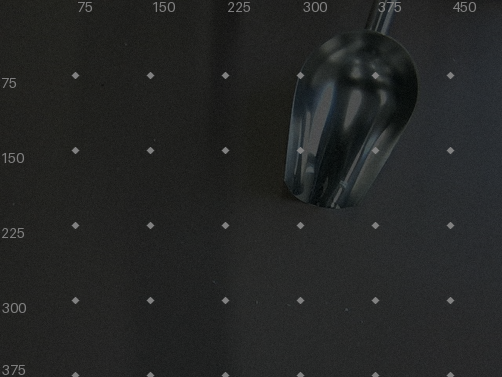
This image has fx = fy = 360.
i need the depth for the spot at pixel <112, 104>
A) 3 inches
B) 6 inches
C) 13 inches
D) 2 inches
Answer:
C
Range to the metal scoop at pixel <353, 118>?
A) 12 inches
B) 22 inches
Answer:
A
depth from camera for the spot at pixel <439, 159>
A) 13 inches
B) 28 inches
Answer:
A
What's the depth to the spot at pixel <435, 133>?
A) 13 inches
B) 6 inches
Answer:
A
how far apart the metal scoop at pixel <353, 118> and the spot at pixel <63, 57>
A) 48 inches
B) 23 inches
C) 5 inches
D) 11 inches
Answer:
D
